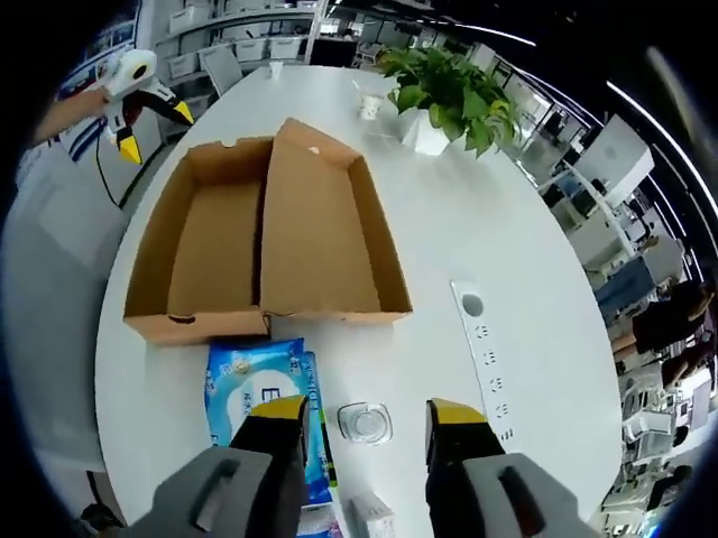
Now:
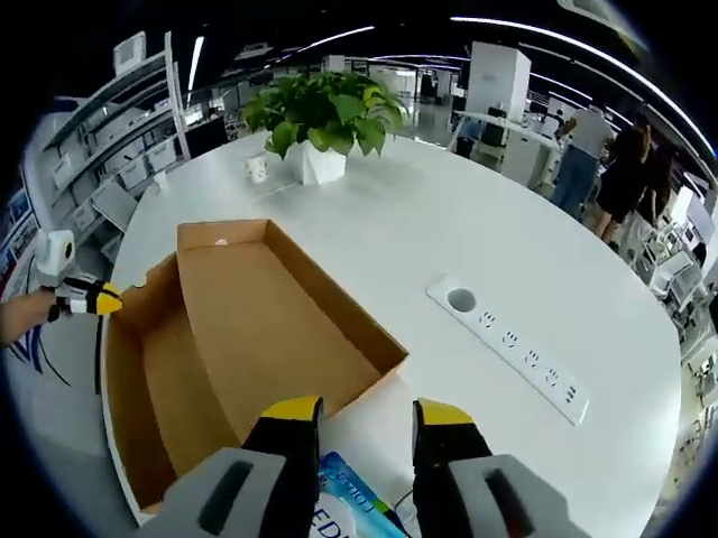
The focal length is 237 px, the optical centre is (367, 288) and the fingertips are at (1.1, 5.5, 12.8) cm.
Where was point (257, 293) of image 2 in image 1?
[324, 201]
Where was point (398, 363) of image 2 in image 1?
[400, 312]
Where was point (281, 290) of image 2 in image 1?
[343, 211]
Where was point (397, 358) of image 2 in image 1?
[402, 308]
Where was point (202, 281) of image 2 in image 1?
[286, 169]
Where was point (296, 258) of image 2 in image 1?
[368, 195]
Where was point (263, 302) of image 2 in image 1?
[325, 210]
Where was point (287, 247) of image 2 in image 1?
[365, 184]
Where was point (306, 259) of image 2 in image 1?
[376, 199]
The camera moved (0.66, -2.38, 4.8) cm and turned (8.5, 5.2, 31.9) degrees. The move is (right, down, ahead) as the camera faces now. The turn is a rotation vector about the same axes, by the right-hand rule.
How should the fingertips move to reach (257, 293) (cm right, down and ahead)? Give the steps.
Same point in image 1: (324, 201)
Lens distortion: too large to triangulate
Estimated depth ≈ 25.8 cm
Right of the camera ≈ -12.9 cm
Down from the camera ≈ 0.5 cm
Offset = (right, down, depth) − fingertips = (-12.9, 0.5, 25.8) − (1.1, 5.5, 12.8) = (-14.0, -5.0, 13.0) cm
Would closing now pinch that exact spot? no
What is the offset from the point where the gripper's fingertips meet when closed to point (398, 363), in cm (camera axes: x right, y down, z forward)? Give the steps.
Same point in image 1: (400, 312)
Lens distortion: too large to triangulate
Estimated depth ≈ 21.4 cm
Right of the camera ≈ 3.0 cm
Down from the camera ≈ 7.1 cm
Offset = (right, down, depth) − fingertips = (3.0, 7.1, 21.4) − (1.1, 5.5, 12.8) = (1.9, 1.6, 8.6) cm
Would closing now pinch that exact spot? no
